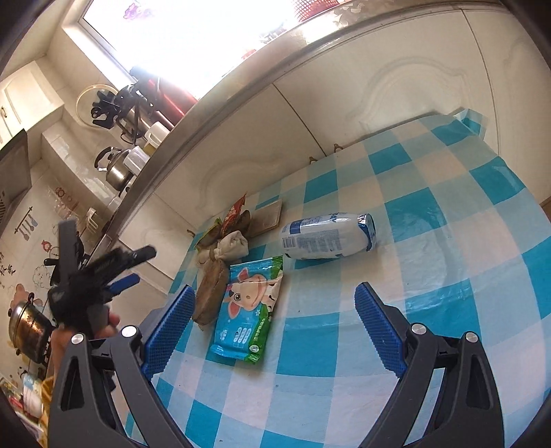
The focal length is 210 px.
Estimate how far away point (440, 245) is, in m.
0.138
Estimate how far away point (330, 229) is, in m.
0.179
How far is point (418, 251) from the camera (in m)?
0.150
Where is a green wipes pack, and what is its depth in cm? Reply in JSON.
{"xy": [251, 294], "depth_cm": 22.2}
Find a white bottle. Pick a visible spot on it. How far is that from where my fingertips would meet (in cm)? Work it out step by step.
Where the fingertips would meet: pixel (278, 286), depth ~ 12.9 cm
White bottle: pixel (335, 235), depth ~ 17.6 cm
Forward = object depth - fingertip depth = 17.6 - 12.9 = 4.7 cm
Right of the fingertips ~ 4.9 cm
Down from the fingertips ~ -3.0 cm
Distance = sqrt(forward**2 + right**2 + down**2) = sqrt(4.7**2 + 4.9**2 + (-3.0)**2) = 7.4 cm
